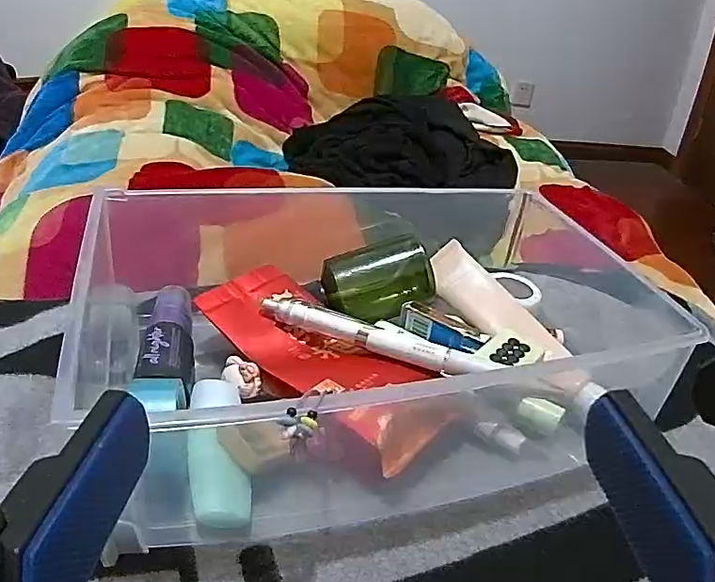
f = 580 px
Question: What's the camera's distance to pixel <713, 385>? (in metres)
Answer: Around 0.124 m.

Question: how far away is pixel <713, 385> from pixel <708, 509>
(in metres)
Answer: About 0.071 m apart.

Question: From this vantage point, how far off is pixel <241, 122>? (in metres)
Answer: 0.782 m, roughly.

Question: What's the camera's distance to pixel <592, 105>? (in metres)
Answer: The depth is 2.156 m.

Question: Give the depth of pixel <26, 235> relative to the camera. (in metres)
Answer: Somewhere near 0.454 m.

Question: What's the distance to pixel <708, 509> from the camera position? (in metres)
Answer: About 0.066 m from the camera.

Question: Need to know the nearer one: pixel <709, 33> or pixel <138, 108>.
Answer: Pixel <138, 108> is the nearer one.

